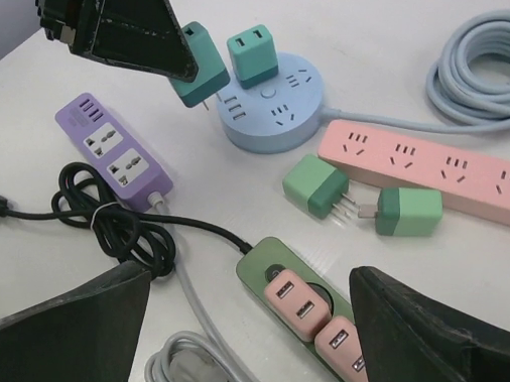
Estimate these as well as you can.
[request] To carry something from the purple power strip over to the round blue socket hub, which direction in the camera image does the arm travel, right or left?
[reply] right
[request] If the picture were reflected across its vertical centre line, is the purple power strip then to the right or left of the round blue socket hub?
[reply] right
